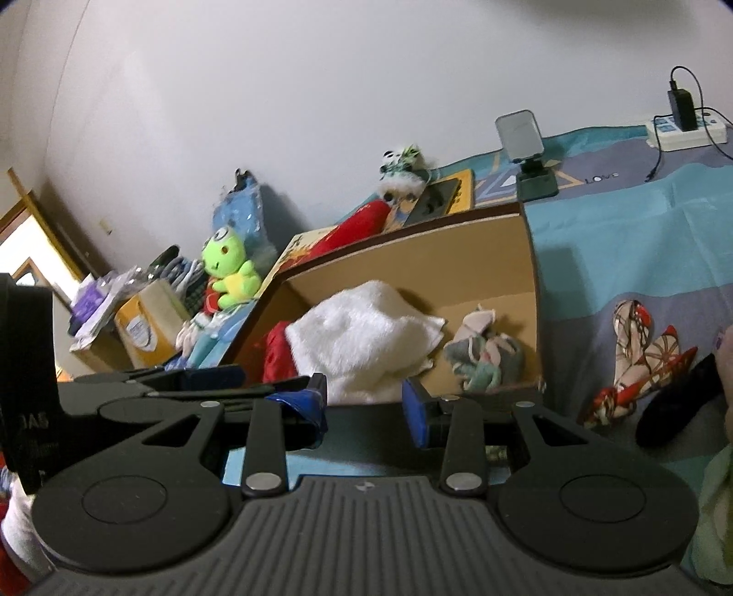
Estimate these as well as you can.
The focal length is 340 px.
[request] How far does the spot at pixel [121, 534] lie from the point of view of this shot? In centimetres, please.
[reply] The spot at pixel [121, 534] sits about 3.3 centimetres away.
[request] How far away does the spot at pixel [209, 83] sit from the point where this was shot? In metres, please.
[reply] I'd estimate 0.664 metres.
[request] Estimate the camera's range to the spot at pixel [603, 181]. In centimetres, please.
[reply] Depth: 41.0 centimetres.
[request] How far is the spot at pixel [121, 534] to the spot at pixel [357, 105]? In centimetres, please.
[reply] Just about 73.1 centimetres.
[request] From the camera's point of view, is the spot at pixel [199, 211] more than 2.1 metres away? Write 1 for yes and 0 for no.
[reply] 0
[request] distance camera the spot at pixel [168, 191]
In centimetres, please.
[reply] Estimated at 98.0 centimetres.
